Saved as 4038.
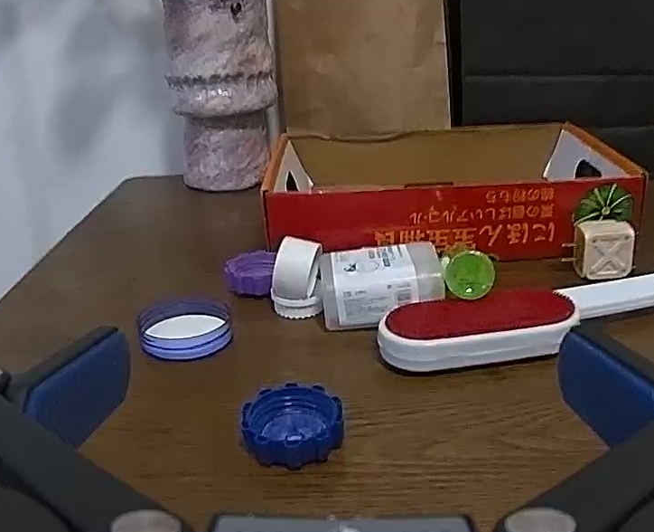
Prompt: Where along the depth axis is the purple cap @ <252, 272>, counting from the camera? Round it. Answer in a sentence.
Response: It's 53 cm away.

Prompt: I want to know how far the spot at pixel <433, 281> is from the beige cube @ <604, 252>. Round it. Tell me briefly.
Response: Straight line: 16 cm.

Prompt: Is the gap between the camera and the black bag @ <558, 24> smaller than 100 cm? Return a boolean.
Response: True

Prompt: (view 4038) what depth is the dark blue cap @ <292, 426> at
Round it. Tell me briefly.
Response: Depth: 35 cm.

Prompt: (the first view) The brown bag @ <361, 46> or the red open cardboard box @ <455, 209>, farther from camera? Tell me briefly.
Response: The brown bag.

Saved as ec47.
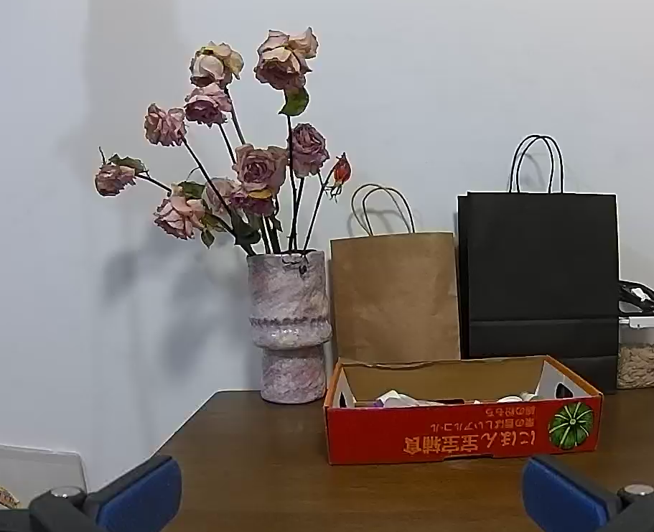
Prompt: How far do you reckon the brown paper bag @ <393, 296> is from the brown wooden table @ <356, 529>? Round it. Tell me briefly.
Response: approx 48 cm

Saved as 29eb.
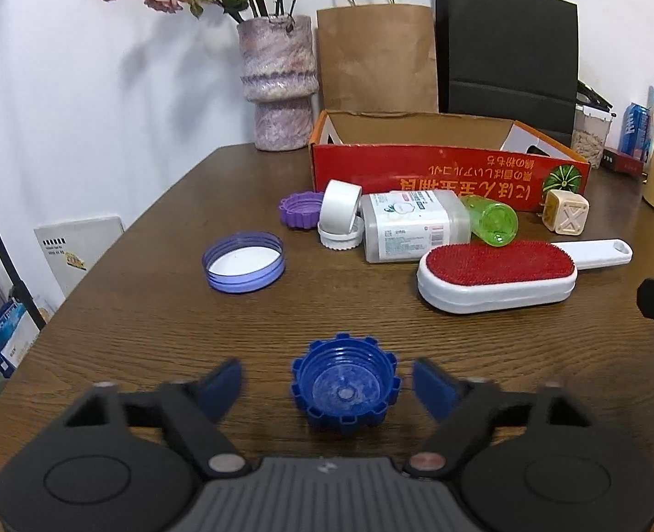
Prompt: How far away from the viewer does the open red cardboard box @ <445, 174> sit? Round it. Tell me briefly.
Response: About 34 cm.

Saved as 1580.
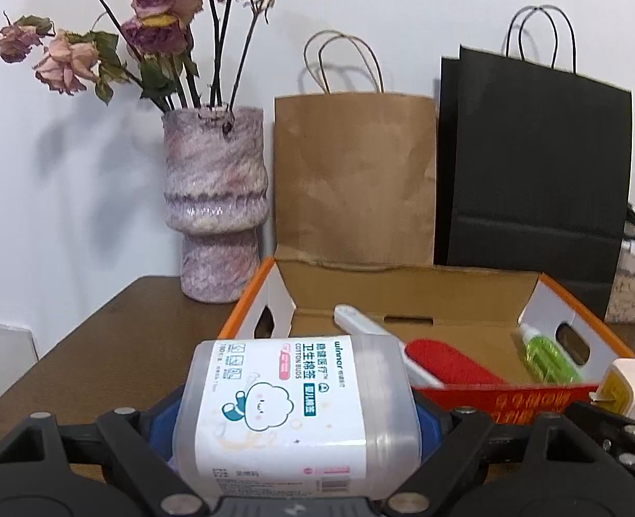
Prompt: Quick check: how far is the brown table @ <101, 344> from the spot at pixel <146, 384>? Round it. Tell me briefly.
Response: Roughly 10 cm in a straight line.

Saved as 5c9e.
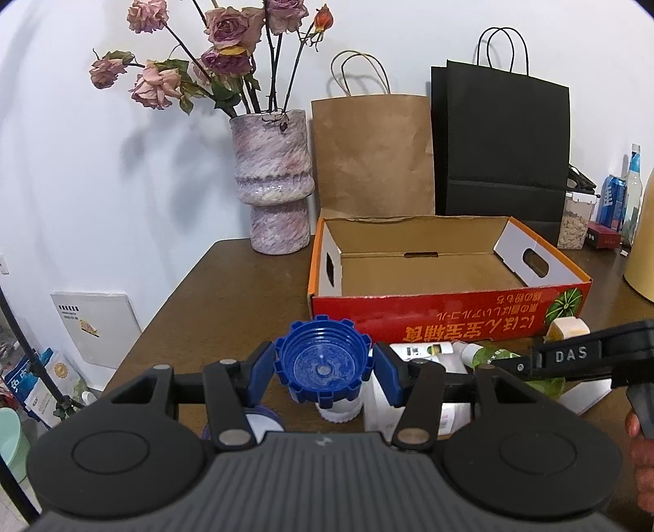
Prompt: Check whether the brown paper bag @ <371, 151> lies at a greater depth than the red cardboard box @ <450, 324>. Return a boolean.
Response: True

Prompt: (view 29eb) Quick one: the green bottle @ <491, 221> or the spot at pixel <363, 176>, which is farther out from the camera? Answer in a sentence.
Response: I think the spot at pixel <363, 176>.

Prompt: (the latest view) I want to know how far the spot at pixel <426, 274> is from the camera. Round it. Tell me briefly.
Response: Roughly 45 cm.

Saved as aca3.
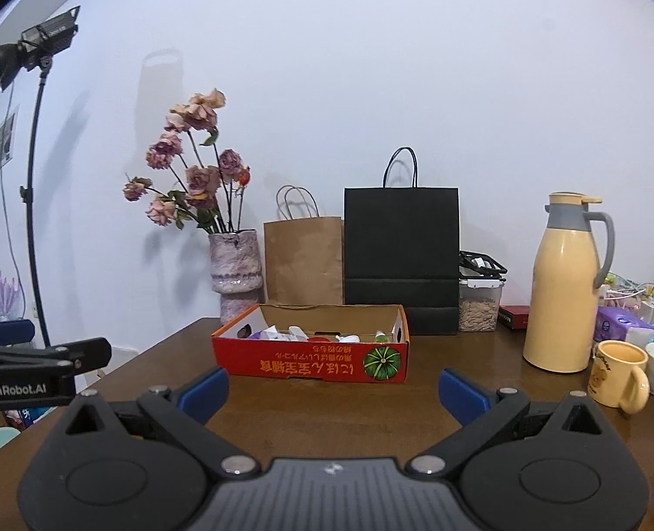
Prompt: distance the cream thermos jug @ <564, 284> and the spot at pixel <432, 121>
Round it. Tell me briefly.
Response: ~52 cm

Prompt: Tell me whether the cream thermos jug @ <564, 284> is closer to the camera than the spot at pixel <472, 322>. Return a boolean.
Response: True

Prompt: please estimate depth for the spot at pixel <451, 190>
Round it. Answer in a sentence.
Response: I'd say 66 cm.

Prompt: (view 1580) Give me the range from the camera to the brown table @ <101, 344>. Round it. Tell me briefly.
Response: 38 cm, roughly.

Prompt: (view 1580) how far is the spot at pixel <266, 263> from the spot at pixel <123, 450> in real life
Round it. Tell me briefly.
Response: approx 35 cm

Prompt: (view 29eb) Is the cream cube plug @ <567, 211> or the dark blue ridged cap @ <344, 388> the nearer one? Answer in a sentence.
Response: The dark blue ridged cap is closer to the camera.

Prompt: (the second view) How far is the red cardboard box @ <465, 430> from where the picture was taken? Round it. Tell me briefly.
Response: 58 cm.

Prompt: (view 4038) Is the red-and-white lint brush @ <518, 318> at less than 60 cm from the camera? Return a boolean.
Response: True

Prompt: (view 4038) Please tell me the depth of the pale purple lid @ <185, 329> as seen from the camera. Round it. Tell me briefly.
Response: Approximately 48 cm.

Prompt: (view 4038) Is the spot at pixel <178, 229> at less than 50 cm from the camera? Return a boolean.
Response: False

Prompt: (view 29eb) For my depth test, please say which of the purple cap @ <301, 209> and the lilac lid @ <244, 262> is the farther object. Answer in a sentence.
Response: It would be the purple cap.

